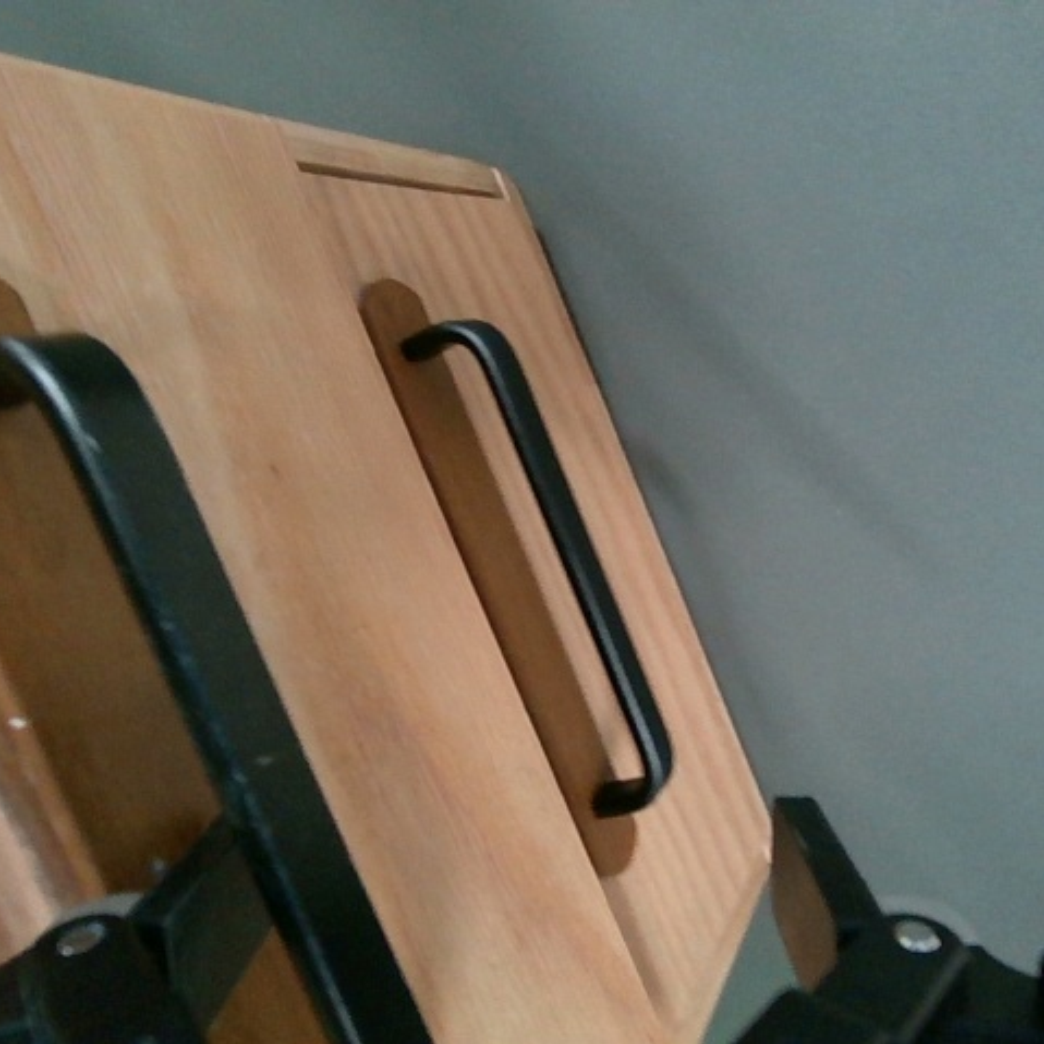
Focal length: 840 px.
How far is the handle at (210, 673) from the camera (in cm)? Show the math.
Physical size ~ 10.9 cm
Edges: (1, 338), (411, 994)
Size in pixels = sqrt((411 - 1)**2 + (994 - 338)**2) = 774 px
Depth = focal length * physical size / size in pixels = 840 * 10.9 / 774 = 11.8 cm
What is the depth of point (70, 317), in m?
0.157
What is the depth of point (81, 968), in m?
0.090
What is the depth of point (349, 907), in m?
0.120
